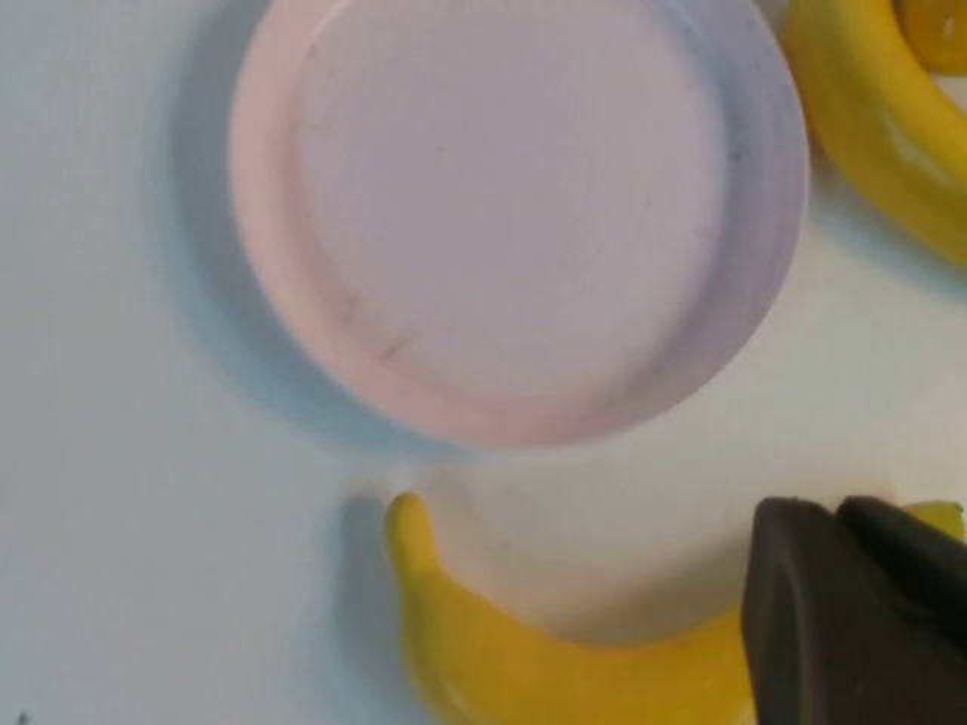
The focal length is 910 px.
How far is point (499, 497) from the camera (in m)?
0.29
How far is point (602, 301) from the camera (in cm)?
29.9
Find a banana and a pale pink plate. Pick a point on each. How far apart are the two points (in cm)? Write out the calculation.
Banana: pixel (881, 117), depth ≈ 28.7 cm
Pale pink plate: pixel (519, 212), depth ≈ 30.6 cm
Difference in the image plane ≈ 11.5 cm
Depth difference = 30.6 - 28.7 = 1.9 cm
Straight-line distance = sqrt(difference in the image plane^2 + depth difference^2) = sqrt(11.5^2 + 1.9^2) = 11.7 cm
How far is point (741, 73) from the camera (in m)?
0.31
